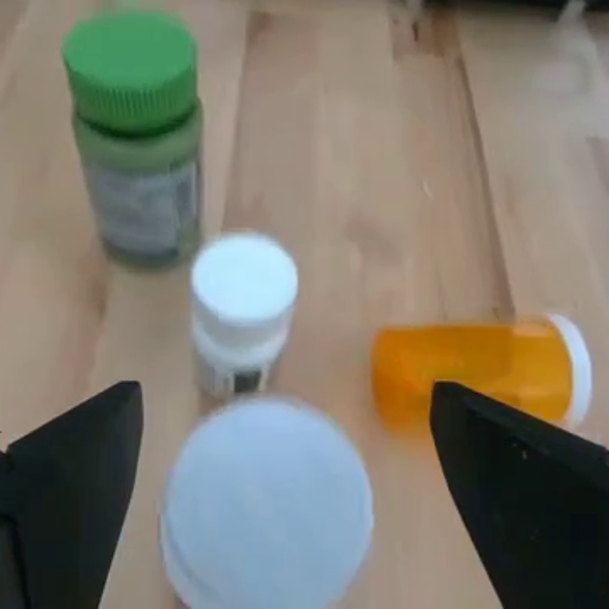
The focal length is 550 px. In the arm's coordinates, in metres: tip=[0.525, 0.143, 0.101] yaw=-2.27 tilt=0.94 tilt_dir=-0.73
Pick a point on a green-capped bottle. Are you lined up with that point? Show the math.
Green-capped bottle: at (134, 137)
Going straight down, the gripper lands at: (290, 421)
Offset right in the image ≈ -0.047 m
Offset up in the image ≈ 0.106 m
Image right, in the arm's axes = (cos(yaw), sin(yaw)) = (cos(-2.27), sin(-2.27)) = (-0.644, -0.765)
Image up, in the arm's axes = (-sin(yaw), cos(yaw)) = (0.765, -0.644)
Move = offset right * image right + offset up * image up = -0.047 * (-0.644, -0.765) + 0.106 * (0.765, -0.644) = (0.111, -0.032) m
Goal = tip + move = (0.525, 0.143) + (0.111, -0.032) = (0.636, 0.111) m
Length of the move = sqrt(0.111^2 + (-0.032)^2) = 0.116 m
Lined up (within 0.02 m)? 0.116 >= 0.02, so no
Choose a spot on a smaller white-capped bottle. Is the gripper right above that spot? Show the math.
Smaller white-capped bottle: at (244, 313)
Going straight down, the gripper lands at: (290, 421)
Offset right in the image ≈ -0.008 m
Offset up in the image ≈ 0.044 m
Image right, in the arm's axes = (cos(yaw), sin(yaw)) = (cos(-2.27), sin(-2.27)) = (-0.644, -0.765)
Image up, in the arm's axes = (-sin(yaw), cos(yaw)) = (0.765, -0.644)
Move = offset right * image right + offset up * image up = -0.008 * (-0.644, -0.765) + 0.044 * (0.765, -0.644) = (0.039, -0.022) m
Goal = tip + move = (0.525, 0.143) + (0.039, -0.022) = (0.564, 0.121) m
Length of the move = sqrt(0.039^2 + (-0.022)^2) = 0.045 m
Lined up (within 0.02 m)? 0.045 >= 0.02, so no
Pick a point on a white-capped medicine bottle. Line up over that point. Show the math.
White-capped medicine bottle: at (263, 498)
Going straight down, the gripper lands at: (290, 421)
Offset right in the image ≈ -0.006 m
Offset up in the image ≈ -0.017 m
Image right, in the arm's axes = (cos(yaw), sin(yaw)) = (cos(-2.27), sin(-2.27)) = (-0.644, -0.765)
Image up, in the arm's axes = (-sin(yaw), cos(yaw)) = (0.765, -0.644)
Move = offset right * image right + offset up * image up = -0.006 * (-0.644, -0.765) + (-0.017) * (0.765, -0.644) = (-0.009, 0.016) m
Goal = tip + move = (0.525, 0.143) + (-0.009, 0.016) = (0.516, 0.159) m
Length of the move = sqrt((-0.009)^2 + 0.016^2) = 0.018 m
Lined up before moving (within 0.02 m)? 0.018 < 0.02, so yes
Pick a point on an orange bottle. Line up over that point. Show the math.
Orange bottle: at (474, 367)
Going straight down, the gripper lands at: (290, 421)
Offset right in the image ≈ 0.076 m
Offset up in the image ≈ 0.046 m
Image right, in the arm's axes = (cos(yaw), sin(yaw)) = (cos(-2.27), sin(-2.27)) = (-0.644, -0.765)
Image up, in the arm's axes = (-sin(yaw), cos(yaw)) = (0.765, -0.644)
Move = offset right * image right + offset up * image up = 0.076 * (-0.644, -0.765) + 0.046 * (0.765, -0.644) = (-0.014, -0.088) m
Goal = tip + move = (0.525, 0.143) + (-0.014, -0.088) = (0.511, 0.055) m
Length of the move = sqrt((-0.014)^2 + (-0.088)^2) = 0.089 m
Lined up before moving (within 0.02 m)? 0.089 >= 0.02, so no
